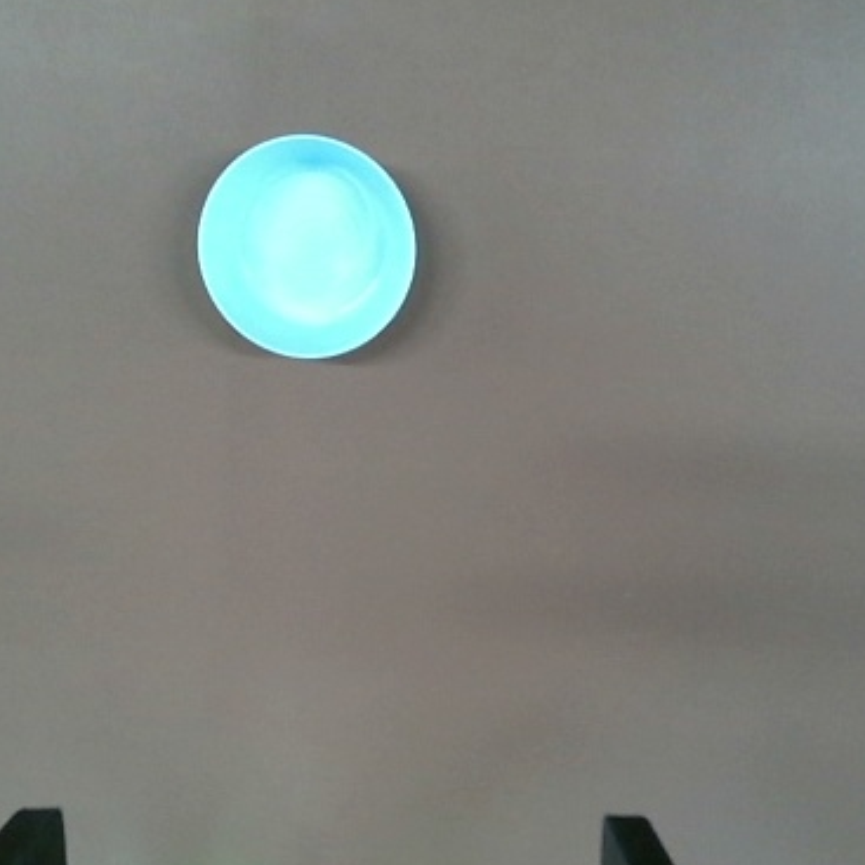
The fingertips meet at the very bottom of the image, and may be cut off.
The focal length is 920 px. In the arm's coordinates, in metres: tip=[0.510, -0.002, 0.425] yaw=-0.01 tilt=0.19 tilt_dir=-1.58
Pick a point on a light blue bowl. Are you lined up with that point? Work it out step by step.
Light blue bowl: pixel (305, 234)
Spot straight below the gripper: (376, 391)
Offset right in the image ~ -0.040 m
Offset up in the image ~ 0.095 m
Image right, in the arm's axes = (cos(yaw), sin(yaw)) = (cos(-0.01), sin(-0.01)) = (1.000, -0.010)
Image up, in the arm's axes = (-sin(yaw), cos(yaw)) = (0.010, 1.000)
Move = offset right * image right + offset up * image up = -0.040 * (1.000, -0.010) + 0.095 * (0.010, 1.000) = (-0.039, 0.095) m
Goal = tip + move = (0.510, -0.002) + (-0.039, 0.095) = (0.471, 0.093) m
Length of the move = sqrt((-0.039)**2 + 0.095**2) = 0.103 m
Lined up (within 0.02 m)? 0.103 >= 0.02, so no
